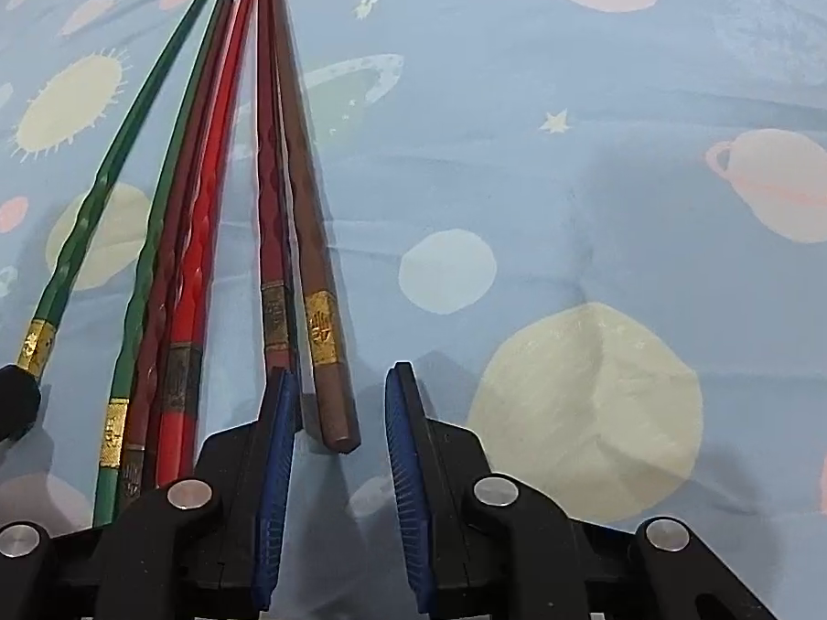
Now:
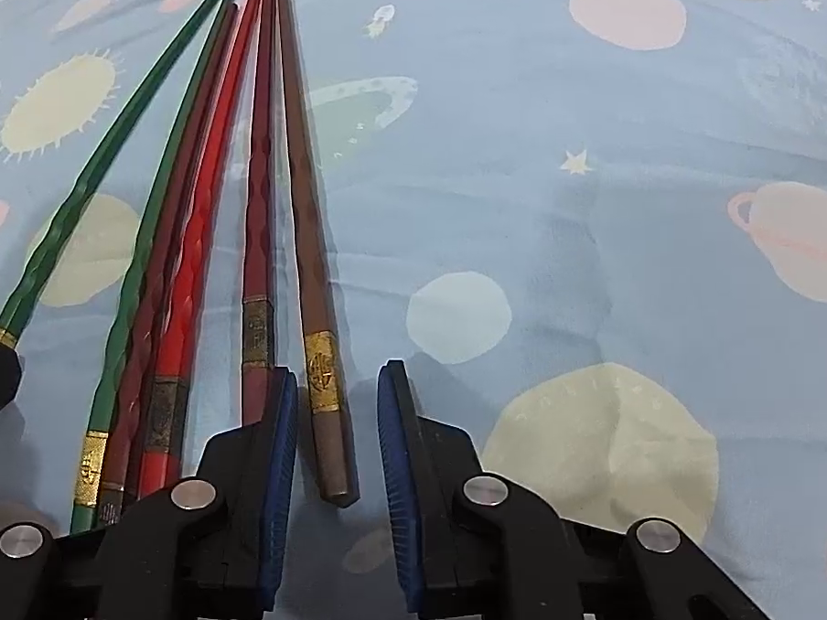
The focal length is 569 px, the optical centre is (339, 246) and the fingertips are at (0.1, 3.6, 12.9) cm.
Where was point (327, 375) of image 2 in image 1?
[326, 330]
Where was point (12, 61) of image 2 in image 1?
[22, 67]
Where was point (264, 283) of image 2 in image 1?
[281, 268]
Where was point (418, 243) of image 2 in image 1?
[408, 207]
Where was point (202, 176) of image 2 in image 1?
[207, 160]
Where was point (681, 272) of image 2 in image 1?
[660, 220]
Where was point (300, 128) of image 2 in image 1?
[295, 109]
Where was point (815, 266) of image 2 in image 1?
[797, 209]
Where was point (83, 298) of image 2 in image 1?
[102, 280]
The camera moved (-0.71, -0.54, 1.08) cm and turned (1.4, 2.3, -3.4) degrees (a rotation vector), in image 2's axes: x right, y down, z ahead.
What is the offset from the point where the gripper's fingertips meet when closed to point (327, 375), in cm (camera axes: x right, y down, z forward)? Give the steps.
In image 1: (326, 330)
Lens distortion: small
Without the rotation = (326, 330) rotated by (-1.4, -2.3, 3.4) degrees = (298, 343)
Shift in y = 343 - 375 = -32 px
Pixels from centre = 343 - 246 = 97 px
Depth = (focal length * move down - pixels from centre * move ahead) / shift = (569 * (-0.54) - 97 * 1.08) / (-32) = (-307.26 - 104.76) / (-32) = -412.02 / (-32) = 12.9 cm
Right of the camera = (x - centre x) * depth / focal length = (327 - 339) * 12.9 / 569 = -0.3 cm
Down from the camera = (y - centre y) * depth / focal length = (375 - 246) * 12.9 / 569 = 2.9 cm
From the fingertips = (right, down, depth) - fingertips = (-0.3, 2.9, 12.9) - (0.1, 3.6, 12.9) = (-0.4, -0.7, 0.0) cm
Would the fingertips close on that exact spot? yes
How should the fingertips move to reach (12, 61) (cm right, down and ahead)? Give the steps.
In image 1: (22, 67)
Lens distortion: too large to triangulate
Depth by eye ≈ 26.7 cm
Right of the camera ≈ -18.2 cm
Down from the camera ≈ -10.3 cm
From the fingertips = (right, down, depth) - fingertips = (-18.2, -10.3, 26.7) - (0.1, 3.6, 12.9) = (-18.3, -13.9, 13.8) cm
Would the fingertips close on that exact spot? no
